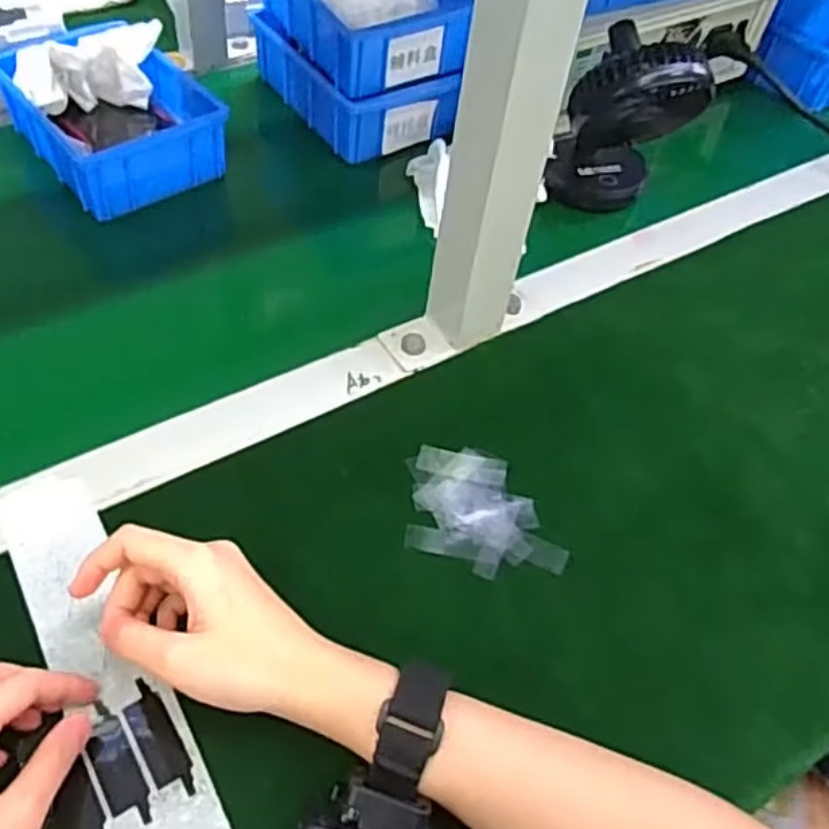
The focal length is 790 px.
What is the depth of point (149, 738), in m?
0.37
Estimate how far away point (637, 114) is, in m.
0.58
